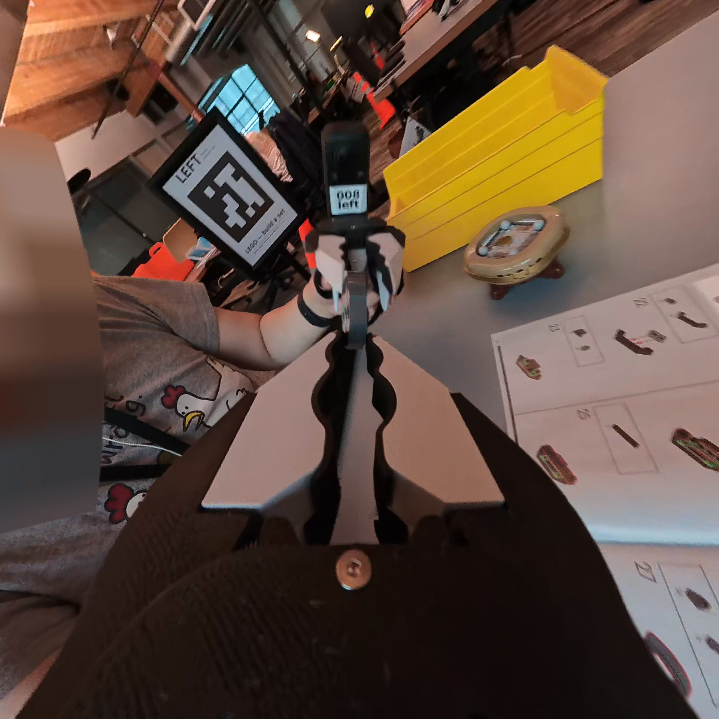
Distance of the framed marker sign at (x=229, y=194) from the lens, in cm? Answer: 76.6 cm
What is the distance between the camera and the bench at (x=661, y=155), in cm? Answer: 32.8 cm
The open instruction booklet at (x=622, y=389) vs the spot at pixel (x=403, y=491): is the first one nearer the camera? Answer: nope
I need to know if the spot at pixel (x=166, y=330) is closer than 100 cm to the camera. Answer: yep
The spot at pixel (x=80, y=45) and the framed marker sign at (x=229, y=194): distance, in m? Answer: 6.749 m
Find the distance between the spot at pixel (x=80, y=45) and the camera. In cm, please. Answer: 444.8 cm
